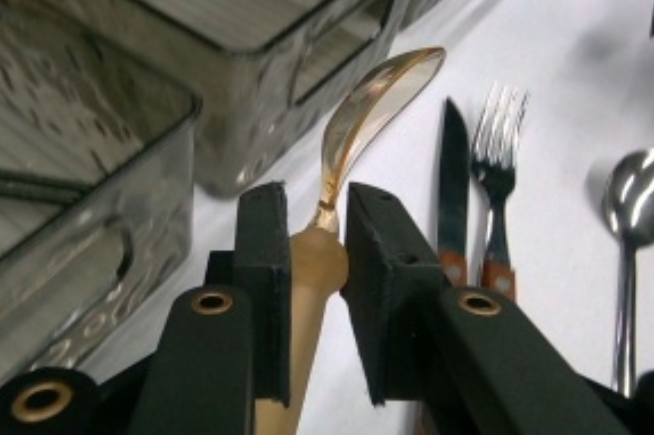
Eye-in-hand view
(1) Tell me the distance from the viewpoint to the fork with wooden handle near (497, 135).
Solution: ~10.2 inches
